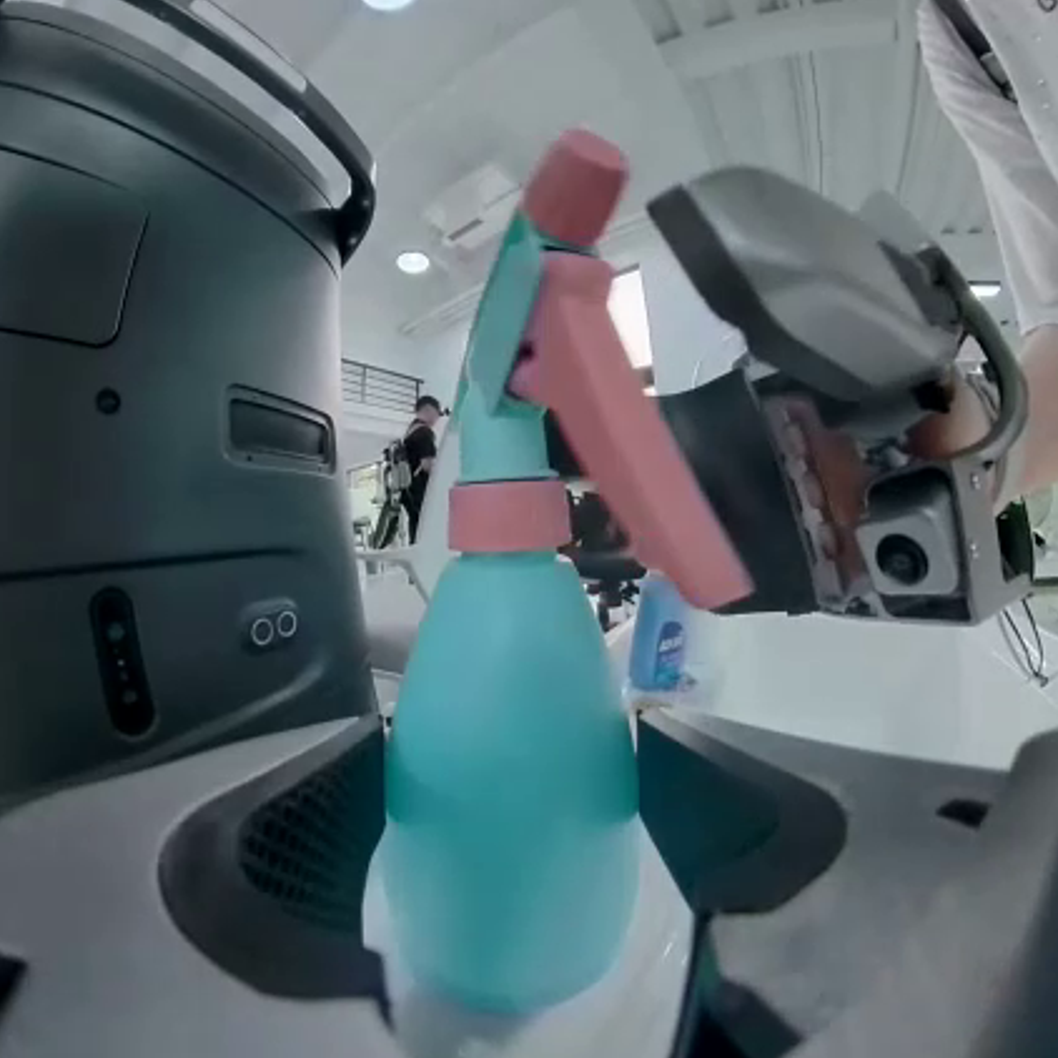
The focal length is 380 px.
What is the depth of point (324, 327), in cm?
34.0
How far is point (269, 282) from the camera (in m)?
0.260
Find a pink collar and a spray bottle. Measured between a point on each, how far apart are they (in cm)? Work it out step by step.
Pink collar: pixel (505, 515), depth ≈ 7.9 cm
Spray bottle: pixel (505, 801), depth ≈ 6.6 cm
Offset across the image ≈ 5.7 cm
Depth offset = 7.9 - 6.6 = 1.3 cm
Distance = √(offset across the image² + depth offset²) = √(5.7² + 1.3²) = 5.8 cm
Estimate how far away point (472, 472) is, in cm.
8.3
